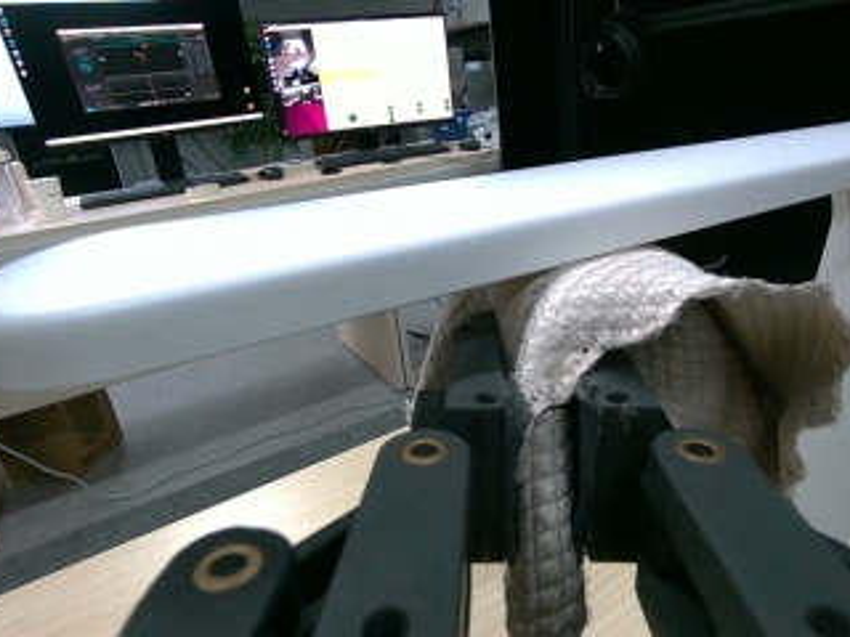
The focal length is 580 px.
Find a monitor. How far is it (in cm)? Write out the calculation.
Location: (357, 70)
Edges: (271, 86), (449, 76)
Apparent span = sqrt((449 - 271)^2 + (86 - 76)^2) = 178 px
Actual span ≈ 59.6 cm
Depth = focal length * actual span / apparent span = 580 * 59.6 / 178 = 194.2 cm
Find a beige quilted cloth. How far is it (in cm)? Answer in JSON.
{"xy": [739, 346], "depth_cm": 11.9}
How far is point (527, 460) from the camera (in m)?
0.08
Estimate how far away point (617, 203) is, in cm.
10.2
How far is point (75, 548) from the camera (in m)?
1.43
